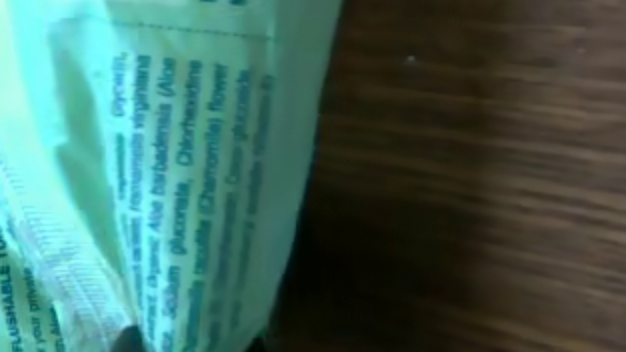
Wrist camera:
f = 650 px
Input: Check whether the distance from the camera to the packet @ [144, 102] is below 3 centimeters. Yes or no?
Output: no
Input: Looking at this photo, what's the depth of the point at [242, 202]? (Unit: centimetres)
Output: 7.2
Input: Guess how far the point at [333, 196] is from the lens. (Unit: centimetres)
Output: 9.9
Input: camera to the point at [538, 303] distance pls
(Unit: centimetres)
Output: 9.3
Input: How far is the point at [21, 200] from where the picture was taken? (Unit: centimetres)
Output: 8.2
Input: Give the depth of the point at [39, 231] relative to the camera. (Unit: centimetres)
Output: 8.3
